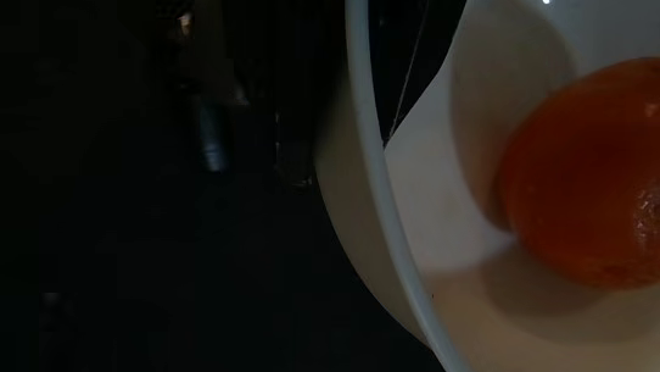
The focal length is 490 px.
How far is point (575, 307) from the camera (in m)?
0.13
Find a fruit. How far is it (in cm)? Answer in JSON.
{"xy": [591, 186], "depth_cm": 11.0}
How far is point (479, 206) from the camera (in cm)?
13.5
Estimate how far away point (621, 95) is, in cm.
10.9
